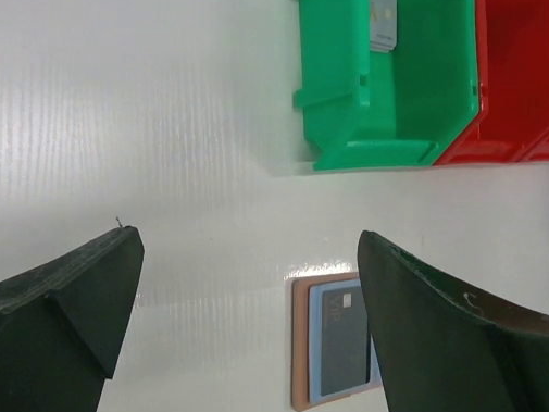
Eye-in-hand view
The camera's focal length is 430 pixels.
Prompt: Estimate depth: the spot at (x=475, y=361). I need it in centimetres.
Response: 6.7 cm

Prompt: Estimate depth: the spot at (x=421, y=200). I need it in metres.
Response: 0.409 m

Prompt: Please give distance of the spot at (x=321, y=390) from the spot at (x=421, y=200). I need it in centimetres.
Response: 19.5 cm

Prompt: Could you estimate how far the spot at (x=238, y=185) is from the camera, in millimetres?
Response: 314 mm

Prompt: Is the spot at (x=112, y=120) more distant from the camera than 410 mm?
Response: no

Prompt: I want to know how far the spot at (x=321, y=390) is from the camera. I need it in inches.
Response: 13.7 in

